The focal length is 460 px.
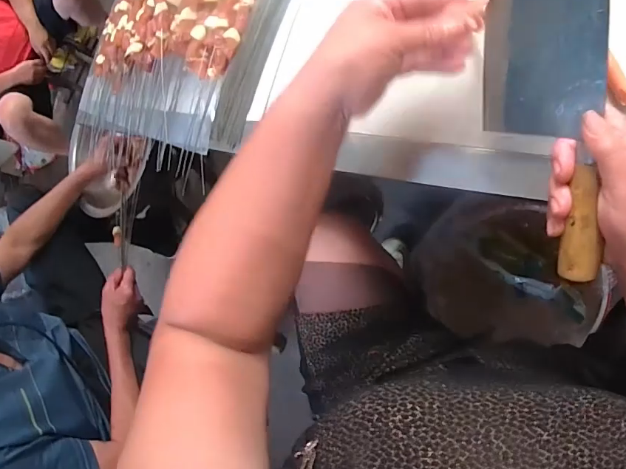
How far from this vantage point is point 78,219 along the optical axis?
93.4 cm

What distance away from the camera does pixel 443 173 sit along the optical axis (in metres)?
0.40

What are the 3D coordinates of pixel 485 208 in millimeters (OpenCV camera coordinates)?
(247, -35, 619)

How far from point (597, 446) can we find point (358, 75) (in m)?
0.29

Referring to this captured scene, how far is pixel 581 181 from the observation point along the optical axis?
26.2cm

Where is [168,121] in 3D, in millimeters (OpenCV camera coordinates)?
(-190, -133, 550)

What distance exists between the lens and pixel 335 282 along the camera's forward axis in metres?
0.51

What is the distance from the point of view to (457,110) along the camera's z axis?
0.37 meters

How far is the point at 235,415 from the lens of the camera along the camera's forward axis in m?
0.28

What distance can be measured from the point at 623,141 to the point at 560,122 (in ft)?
0.16

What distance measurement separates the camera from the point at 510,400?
0.27m

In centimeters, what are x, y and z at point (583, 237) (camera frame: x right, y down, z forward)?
(17.8, 0.8, 26.6)

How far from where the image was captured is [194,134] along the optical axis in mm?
522

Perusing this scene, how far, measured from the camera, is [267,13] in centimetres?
49.1
